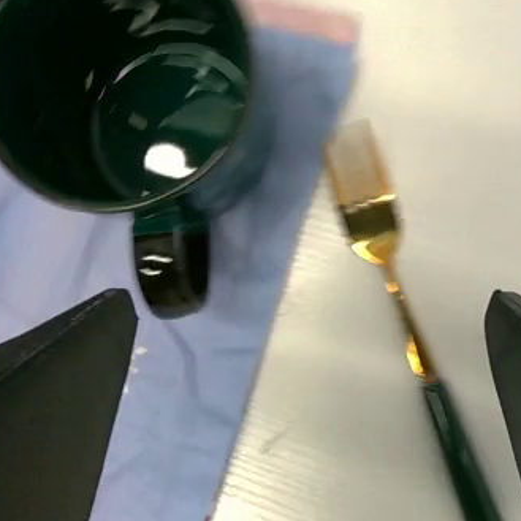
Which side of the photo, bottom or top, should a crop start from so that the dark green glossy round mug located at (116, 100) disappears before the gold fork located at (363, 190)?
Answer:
top
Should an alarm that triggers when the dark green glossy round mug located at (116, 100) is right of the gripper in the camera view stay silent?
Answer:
yes
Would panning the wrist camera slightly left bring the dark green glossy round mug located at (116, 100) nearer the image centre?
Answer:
yes
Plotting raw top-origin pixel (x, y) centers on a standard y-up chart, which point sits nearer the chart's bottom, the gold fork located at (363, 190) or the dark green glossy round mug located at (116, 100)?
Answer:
the dark green glossy round mug
